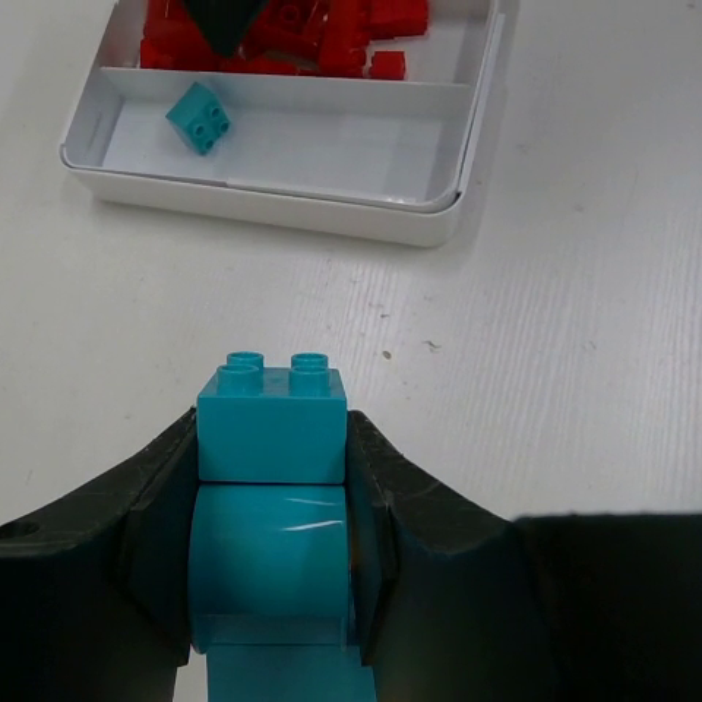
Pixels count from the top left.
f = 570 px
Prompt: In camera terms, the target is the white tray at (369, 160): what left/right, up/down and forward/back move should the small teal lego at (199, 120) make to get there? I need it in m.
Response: Right by 0.111 metres, then down by 0.028 metres, then back by 0.006 metres

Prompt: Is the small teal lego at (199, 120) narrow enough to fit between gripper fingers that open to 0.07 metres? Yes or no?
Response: Yes

